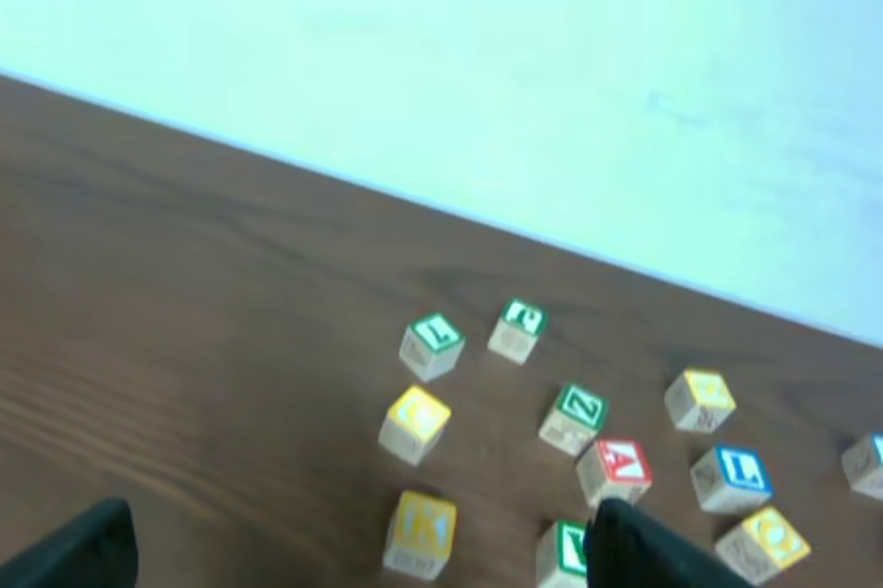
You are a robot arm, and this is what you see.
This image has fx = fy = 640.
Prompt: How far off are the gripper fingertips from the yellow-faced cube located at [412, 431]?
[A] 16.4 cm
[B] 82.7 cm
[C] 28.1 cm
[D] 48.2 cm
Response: C

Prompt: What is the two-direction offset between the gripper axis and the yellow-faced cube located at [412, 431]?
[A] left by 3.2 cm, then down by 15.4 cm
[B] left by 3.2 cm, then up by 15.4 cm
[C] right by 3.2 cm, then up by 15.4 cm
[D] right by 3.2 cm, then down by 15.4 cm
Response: D

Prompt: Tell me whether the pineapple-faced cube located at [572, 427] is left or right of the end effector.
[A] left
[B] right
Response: B

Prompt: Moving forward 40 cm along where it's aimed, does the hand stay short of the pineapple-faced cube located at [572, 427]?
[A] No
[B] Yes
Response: A

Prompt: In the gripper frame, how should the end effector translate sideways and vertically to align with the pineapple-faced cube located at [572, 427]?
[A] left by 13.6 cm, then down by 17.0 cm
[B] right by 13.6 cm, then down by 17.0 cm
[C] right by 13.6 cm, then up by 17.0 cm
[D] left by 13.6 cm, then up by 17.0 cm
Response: B

